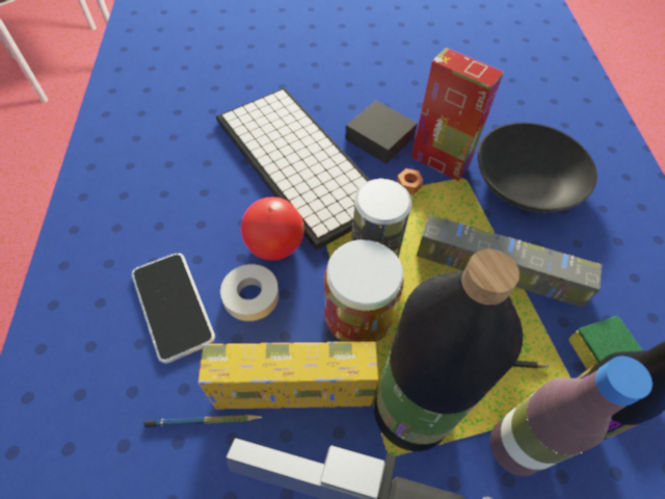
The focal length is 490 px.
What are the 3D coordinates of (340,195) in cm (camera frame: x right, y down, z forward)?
(1.1, -7.6, 69.7)

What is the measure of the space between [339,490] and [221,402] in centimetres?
27.2

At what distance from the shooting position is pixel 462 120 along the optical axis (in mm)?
652

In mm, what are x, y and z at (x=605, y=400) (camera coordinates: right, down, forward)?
(196, 109, 350)

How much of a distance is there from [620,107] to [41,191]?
189.5 cm

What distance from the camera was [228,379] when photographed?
18.61 inches

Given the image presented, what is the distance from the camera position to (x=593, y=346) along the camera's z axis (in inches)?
22.16

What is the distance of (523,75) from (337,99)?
34.3 centimetres

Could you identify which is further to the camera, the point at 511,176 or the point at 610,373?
the point at 511,176

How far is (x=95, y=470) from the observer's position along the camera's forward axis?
0.513 m

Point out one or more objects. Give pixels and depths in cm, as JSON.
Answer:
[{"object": "bottle", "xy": [566, 416], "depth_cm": 38.9}, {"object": "box", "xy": [380, 131], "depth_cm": 75.1}]

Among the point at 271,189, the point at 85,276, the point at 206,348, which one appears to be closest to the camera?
the point at 206,348

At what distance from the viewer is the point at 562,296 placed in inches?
24.43

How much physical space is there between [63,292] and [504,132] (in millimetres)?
665

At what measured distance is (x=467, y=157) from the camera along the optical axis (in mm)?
695

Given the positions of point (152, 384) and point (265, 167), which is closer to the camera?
point (152, 384)

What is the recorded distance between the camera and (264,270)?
24.67 inches

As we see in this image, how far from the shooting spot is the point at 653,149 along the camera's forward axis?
2028mm
